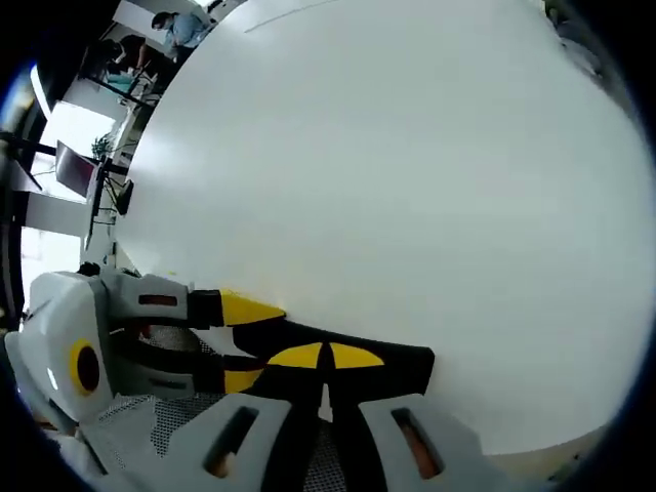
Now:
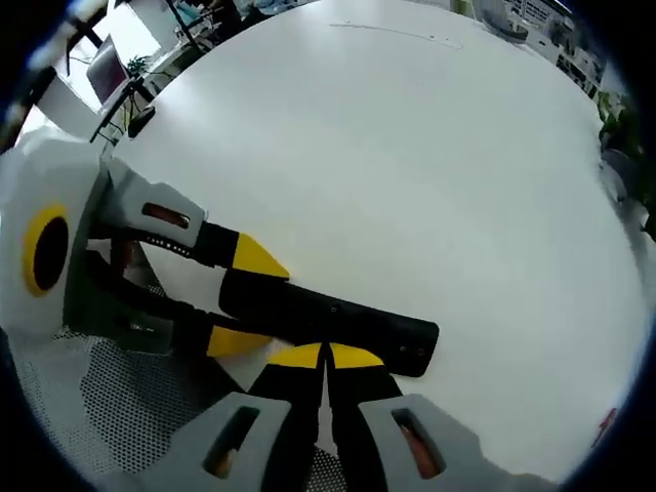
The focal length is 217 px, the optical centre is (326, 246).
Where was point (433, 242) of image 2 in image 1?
[411, 203]
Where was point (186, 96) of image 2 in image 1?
[153, 157]
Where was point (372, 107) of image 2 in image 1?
[309, 93]
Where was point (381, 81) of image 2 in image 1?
[310, 63]
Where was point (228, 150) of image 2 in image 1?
[203, 193]
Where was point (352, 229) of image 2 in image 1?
[328, 222]
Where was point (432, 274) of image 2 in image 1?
[421, 236]
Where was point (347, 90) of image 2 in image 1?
[282, 88]
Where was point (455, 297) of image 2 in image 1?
[455, 251]
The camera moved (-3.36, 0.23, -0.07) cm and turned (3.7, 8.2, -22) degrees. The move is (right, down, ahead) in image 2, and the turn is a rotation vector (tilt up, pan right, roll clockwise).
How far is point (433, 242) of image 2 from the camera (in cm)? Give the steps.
Same point in image 1: (411, 203)
Lens distortion: too large to triangulate
Depth ≈ 13.9 cm
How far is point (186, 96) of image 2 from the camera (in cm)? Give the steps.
Same point in image 1: (153, 157)
Lens distortion: too large to triangulate
Depth ≈ 30.5 cm
